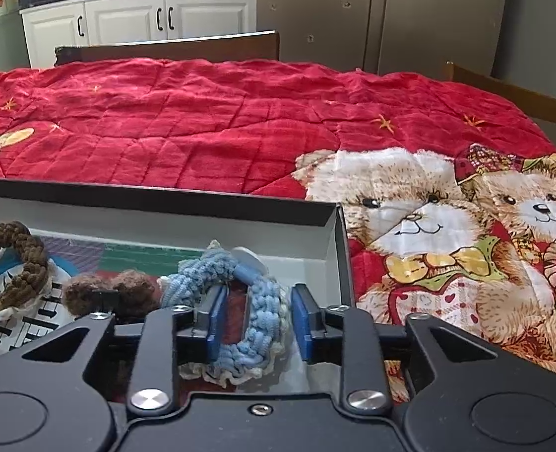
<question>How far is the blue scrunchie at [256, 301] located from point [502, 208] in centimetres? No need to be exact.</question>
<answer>22 cm</answer>
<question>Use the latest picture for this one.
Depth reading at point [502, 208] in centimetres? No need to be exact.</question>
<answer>26 cm</answer>
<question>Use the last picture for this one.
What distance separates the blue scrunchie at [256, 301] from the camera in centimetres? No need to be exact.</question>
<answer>15 cm</answer>
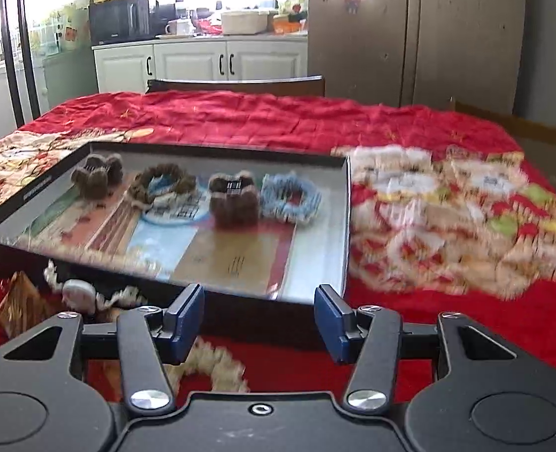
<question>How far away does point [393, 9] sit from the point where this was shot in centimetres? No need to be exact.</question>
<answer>121 cm</answer>
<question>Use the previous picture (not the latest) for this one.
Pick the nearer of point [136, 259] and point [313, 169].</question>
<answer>point [136, 259]</answer>
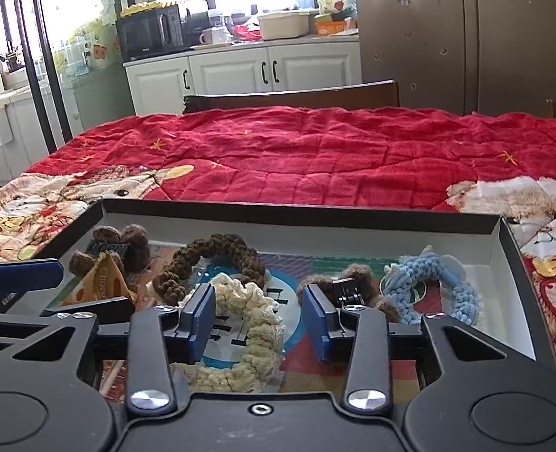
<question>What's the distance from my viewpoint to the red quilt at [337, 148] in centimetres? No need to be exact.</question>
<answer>43 cm</answer>
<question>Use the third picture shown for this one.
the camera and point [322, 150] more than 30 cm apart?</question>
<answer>yes</answer>
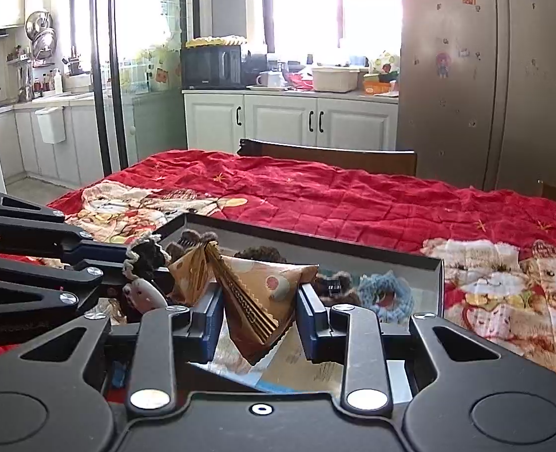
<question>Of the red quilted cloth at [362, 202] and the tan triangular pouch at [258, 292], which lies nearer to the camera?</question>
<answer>the tan triangular pouch</answer>
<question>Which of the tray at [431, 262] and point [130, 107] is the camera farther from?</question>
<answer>point [130, 107]</answer>
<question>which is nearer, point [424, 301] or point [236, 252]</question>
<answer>point [424, 301]</answer>
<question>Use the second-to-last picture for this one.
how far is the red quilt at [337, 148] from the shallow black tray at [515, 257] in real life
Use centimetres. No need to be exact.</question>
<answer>28 cm</answer>
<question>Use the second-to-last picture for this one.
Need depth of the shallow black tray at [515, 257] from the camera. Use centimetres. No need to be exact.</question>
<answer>18 cm</answer>
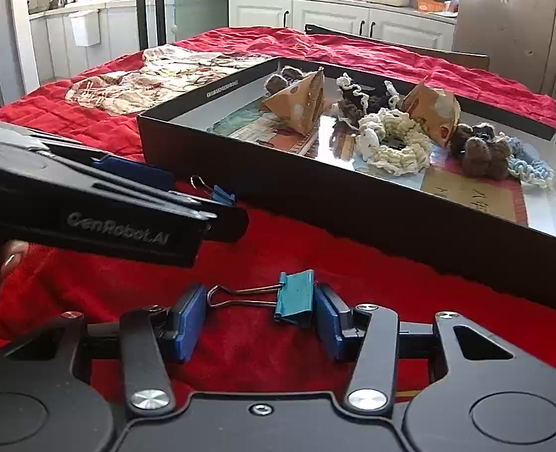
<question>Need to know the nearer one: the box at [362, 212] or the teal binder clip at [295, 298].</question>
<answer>the teal binder clip</answer>
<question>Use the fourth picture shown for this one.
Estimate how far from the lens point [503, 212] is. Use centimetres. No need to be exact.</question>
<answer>54 cm</answer>
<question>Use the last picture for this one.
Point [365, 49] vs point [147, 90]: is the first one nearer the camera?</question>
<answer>no</answer>
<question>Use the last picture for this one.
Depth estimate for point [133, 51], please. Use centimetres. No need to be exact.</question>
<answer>227 cm</answer>
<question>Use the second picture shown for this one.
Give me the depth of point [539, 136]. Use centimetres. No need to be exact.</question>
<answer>67 cm</answer>
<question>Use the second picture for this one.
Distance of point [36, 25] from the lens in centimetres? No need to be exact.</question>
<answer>156 cm</answer>
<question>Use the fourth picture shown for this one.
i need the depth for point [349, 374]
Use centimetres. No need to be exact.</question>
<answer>7 cm</answer>
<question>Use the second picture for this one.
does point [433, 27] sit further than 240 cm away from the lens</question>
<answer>no</answer>
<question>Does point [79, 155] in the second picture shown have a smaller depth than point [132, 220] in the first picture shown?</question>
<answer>no</answer>
